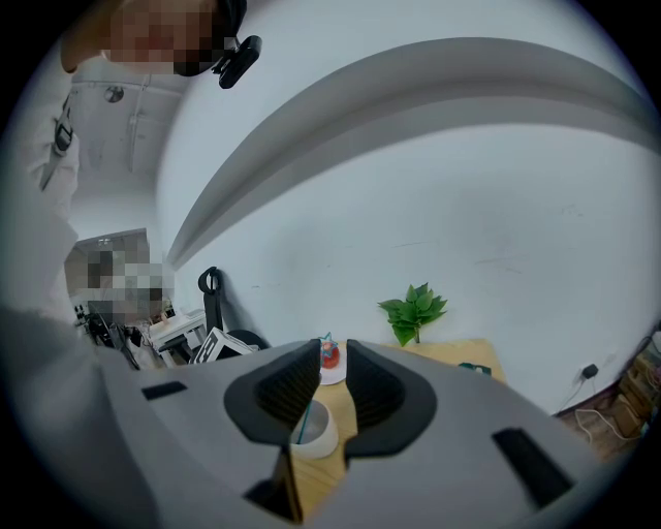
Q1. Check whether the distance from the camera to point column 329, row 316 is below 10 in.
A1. no

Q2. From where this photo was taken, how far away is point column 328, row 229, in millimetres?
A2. About 500 mm from the camera.

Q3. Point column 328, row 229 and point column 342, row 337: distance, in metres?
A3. It comes to 0.400 m.

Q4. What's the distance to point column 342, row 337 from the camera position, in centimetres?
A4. 56.4 cm from the camera.

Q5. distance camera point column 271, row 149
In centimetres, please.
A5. The camera is 47.3 cm from point column 271, row 149.

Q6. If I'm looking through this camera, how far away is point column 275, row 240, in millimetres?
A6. It's 619 mm away.

